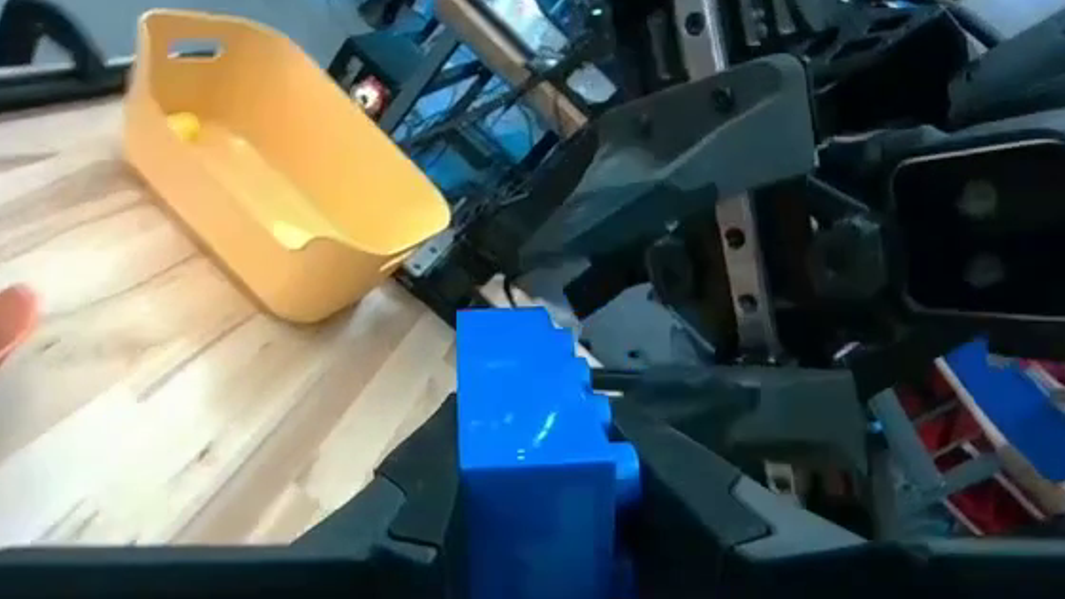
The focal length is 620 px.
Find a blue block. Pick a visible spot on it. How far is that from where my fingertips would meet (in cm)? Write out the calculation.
Where the fingertips would meet: at (534, 433), depth ~ 11.0 cm
Blue block: at (550, 478), depth ~ 7.8 cm
Ahead = object depth - fingertip depth = 7.8 - 11.0 = -3.2 cm
Right of the fingertips ~ -0.1 cm
Down from the fingertips ~ 0.0 cm
Straight-line distance = sqrt(ahead**2 + right**2 + down**2) = sqrt((-3.2)**2 + (-0.1)**2 + 0.0**2) = 3.2 cm
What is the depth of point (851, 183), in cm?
17.2
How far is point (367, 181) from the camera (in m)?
0.64
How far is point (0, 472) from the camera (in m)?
0.33
